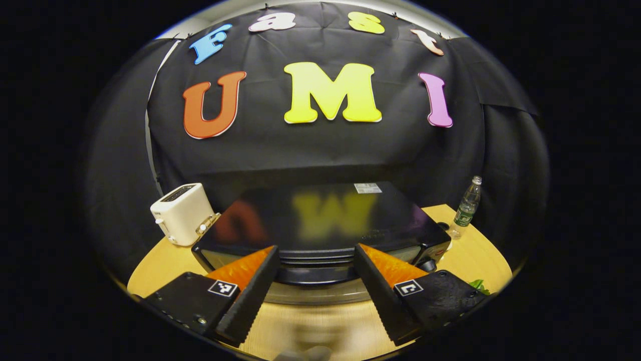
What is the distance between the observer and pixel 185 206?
0.325 meters

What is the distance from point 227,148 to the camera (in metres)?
0.470

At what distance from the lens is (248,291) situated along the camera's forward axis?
0.068m

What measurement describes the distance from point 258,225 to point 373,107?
52.6 centimetres

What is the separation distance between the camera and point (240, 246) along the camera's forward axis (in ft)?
0.467

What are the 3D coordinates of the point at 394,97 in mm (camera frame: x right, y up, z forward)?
(282, 364, 459)

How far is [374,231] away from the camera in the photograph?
160 millimetres

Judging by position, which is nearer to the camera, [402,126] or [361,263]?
[361,263]

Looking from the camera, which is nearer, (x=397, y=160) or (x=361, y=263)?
(x=361, y=263)

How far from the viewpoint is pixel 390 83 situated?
44.4 centimetres

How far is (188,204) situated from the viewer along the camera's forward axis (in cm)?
34.3

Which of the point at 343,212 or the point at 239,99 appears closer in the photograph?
the point at 343,212

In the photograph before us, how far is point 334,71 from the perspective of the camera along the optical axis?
1.442 ft

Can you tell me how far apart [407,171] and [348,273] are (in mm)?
519

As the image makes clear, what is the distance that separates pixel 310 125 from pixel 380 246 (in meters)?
0.447

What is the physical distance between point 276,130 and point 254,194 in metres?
0.295

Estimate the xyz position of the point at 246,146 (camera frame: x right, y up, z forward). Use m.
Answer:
(-0.236, 0.142, 0.474)
